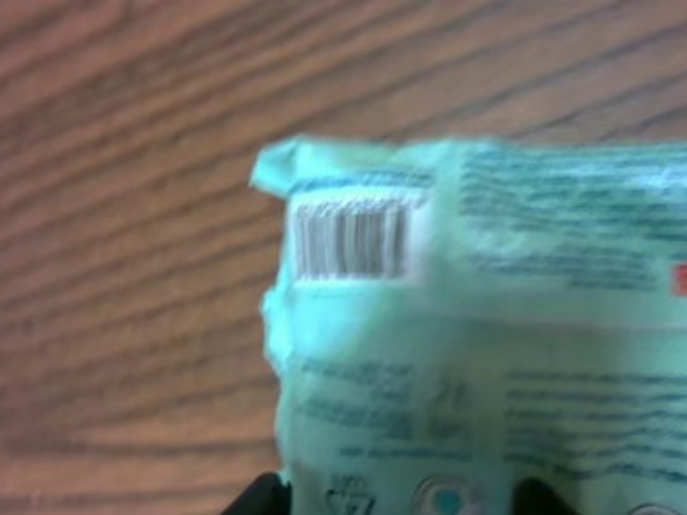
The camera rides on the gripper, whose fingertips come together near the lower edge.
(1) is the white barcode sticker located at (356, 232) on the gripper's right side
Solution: no
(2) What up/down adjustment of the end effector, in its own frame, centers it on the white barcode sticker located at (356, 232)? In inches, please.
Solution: 1.6 inches up
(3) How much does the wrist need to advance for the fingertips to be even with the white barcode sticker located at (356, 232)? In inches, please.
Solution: 1.1 inches
